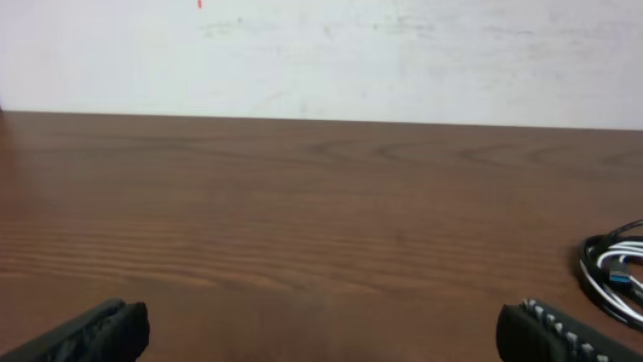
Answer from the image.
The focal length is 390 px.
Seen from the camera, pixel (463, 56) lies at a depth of 56 cm.
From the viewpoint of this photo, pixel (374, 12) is 54 cm away.
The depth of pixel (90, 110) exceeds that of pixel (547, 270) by 29 cm.
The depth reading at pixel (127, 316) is 9 cm.
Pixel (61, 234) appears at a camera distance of 38 cm.
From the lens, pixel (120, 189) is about 44 cm away.
